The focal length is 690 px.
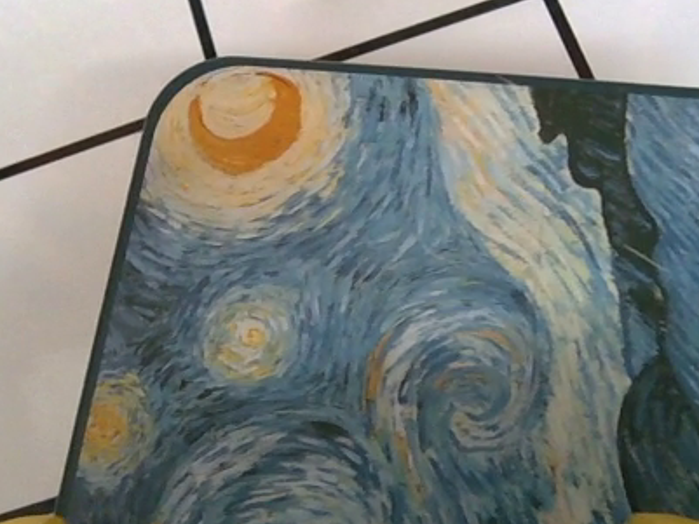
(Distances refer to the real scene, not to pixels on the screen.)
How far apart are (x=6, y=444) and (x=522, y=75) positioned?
0.568ft

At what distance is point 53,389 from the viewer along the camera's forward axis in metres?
0.186

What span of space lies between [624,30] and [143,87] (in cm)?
14.1

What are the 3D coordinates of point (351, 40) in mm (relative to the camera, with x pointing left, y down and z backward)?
(0, -65, -207)

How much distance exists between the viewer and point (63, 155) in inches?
8.15

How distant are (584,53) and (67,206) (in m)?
0.155

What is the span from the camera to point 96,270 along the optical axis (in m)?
0.195

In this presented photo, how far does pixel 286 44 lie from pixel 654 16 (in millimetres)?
105

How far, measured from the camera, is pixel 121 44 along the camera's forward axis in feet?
0.709

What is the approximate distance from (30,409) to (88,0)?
130 mm

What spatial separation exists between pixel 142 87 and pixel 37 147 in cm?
3.6

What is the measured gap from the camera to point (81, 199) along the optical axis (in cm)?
20.2

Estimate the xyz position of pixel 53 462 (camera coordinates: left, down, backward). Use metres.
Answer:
(0.079, 0.054, -0.180)

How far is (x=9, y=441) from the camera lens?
0.600 ft

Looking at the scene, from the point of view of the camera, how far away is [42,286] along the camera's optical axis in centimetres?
19.5

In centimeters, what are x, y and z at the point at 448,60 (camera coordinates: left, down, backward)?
(-2.8, -5.8, -20.1)

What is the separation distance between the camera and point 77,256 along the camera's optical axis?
197mm

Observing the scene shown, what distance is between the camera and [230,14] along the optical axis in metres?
0.214
